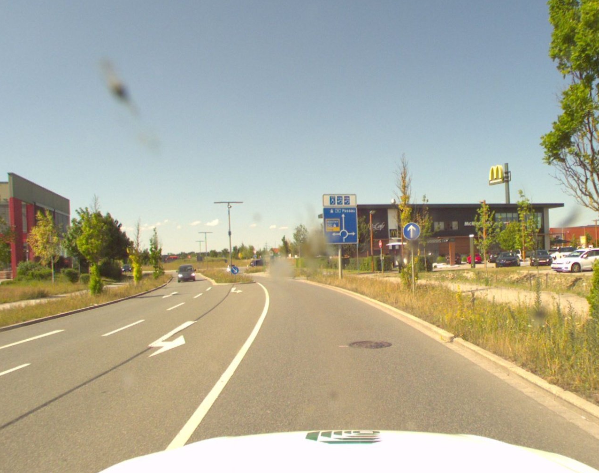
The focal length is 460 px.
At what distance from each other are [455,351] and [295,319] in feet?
18.2

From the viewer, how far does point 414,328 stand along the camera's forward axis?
968 cm

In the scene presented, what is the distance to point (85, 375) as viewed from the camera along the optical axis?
665cm

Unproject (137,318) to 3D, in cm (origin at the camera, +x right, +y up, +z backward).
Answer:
(-488, -251, -1425)

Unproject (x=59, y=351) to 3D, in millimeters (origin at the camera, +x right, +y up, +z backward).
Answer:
(-4572, -2204, -9077)

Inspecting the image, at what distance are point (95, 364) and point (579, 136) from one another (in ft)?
26.8

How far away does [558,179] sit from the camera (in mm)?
6036

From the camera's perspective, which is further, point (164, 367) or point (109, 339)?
point (109, 339)

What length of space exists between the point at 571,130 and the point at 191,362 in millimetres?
6414

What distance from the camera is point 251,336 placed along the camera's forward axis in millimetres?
9461

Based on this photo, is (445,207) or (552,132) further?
(445,207)

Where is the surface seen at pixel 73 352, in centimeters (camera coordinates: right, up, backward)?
(-414, -213, -872)

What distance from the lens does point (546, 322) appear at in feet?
20.8

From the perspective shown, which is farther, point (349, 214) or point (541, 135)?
point (349, 214)

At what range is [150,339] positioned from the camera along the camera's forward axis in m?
9.67

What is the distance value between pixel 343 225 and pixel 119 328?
22283 mm

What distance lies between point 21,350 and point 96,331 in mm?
2287

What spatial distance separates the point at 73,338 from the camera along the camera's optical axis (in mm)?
10950

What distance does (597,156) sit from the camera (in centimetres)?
591

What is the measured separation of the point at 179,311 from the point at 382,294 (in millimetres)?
7222

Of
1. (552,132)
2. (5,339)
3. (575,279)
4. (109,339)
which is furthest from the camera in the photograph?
(575,279)

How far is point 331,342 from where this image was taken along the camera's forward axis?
8.33 meters

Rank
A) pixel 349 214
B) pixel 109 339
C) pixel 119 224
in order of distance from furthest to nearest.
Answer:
pixel 119 224 > pixel 349 214 > pixel 109 339
